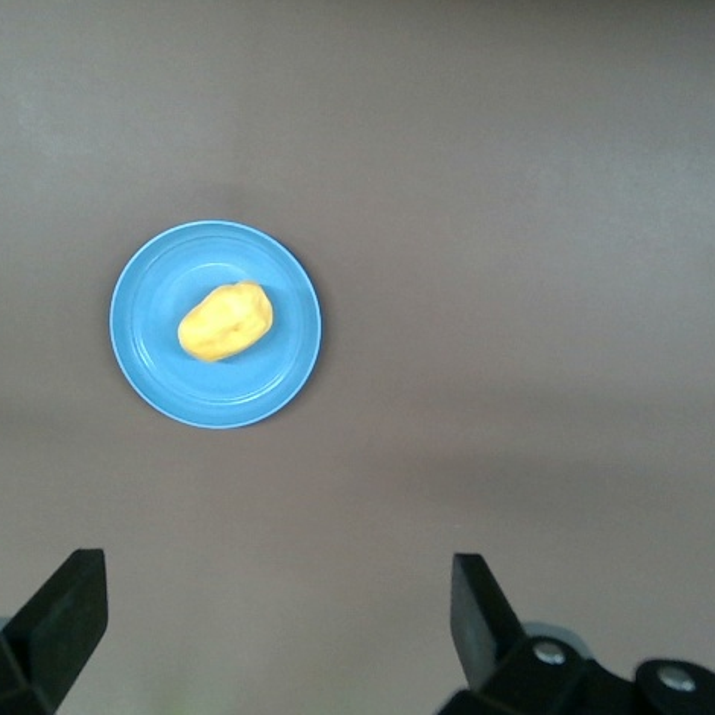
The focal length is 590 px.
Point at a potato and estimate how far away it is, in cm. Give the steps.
Pixel: (225, 321)
Opposite edges: (191, 355), (262, 291)
Span in pixels = √((262 - 191)² + (355 - 291)²) = 96 px
Real span ≈ 8.6 cm
Depth = focal length · real span / span in pixels = 590 · 8.6 / 96 = 52.9 cm
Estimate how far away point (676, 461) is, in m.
0.614
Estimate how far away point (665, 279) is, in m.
0.579
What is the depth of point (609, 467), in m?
0.615
